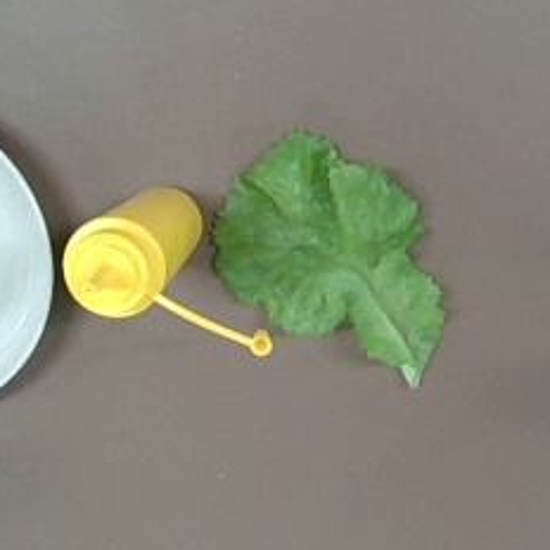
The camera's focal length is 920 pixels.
**If the yellow squeeze bottle at (126,254) drifted to the right in the image, would it gain clearance from the green lettuce leaf?**
no

**If some code reports x(the green lettuce leaf) > x(the yellow squeeze bottle at (126,254)) for this photo, which way across the image, right or left, does its x-axis run?**
right

